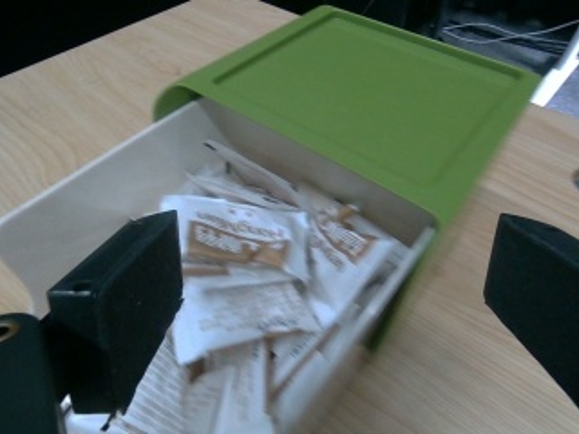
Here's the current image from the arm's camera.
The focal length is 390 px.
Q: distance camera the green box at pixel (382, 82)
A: The estimated depth of the green box at pixel (382, 82) from the camera is 19.7 centimetres.
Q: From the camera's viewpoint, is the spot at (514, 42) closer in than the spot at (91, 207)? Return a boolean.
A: false
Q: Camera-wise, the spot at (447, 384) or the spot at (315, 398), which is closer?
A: Of the spot at (447, 384) and the spot at (315, 398), the one in front from the camera's view is the spot at (315, 398).
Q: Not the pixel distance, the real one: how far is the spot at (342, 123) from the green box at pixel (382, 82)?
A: The straight-line distance between the spot at (342, 123) and the green box at pixel (382, 82) is 4.3 centimetres.
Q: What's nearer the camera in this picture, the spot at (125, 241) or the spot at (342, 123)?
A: Between the spot at (125, 241) and the spot at (342, 123), the lens is nearest to the spot at (125, 241).
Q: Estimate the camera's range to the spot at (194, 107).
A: The spot at (194, 107) is at a depth of 19.9 centimetres.
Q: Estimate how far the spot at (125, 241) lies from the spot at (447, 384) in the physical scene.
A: As the crow flies, the spot at (447, 384) to the spot at (125, 241) is 21.0 centimetres.
